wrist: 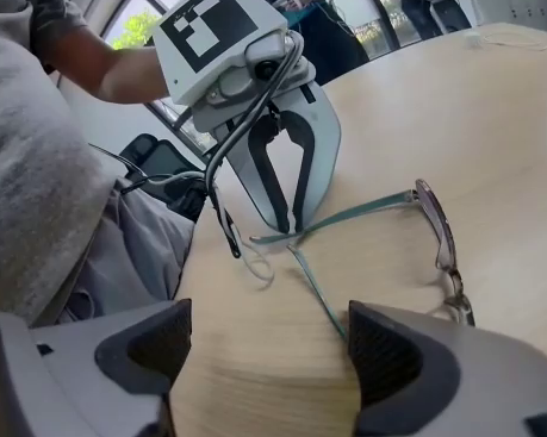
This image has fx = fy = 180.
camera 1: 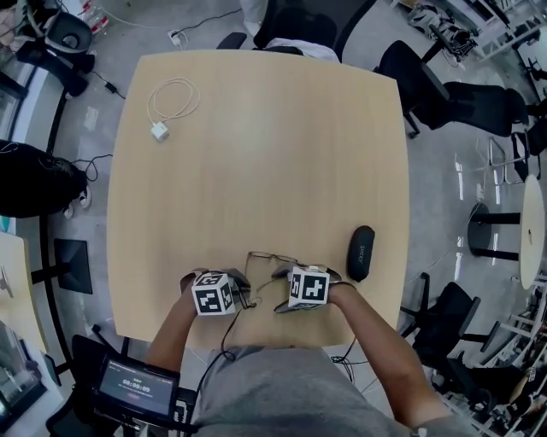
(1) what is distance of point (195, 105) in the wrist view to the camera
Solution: 5 in
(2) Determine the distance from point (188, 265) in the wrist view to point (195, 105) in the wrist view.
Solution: 10 in
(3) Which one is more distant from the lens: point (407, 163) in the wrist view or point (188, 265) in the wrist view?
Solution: point (188, 265) in the wrist view
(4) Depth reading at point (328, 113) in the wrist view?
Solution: 5 in
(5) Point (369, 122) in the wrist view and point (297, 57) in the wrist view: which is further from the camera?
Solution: point (369, 122) in the wrist view
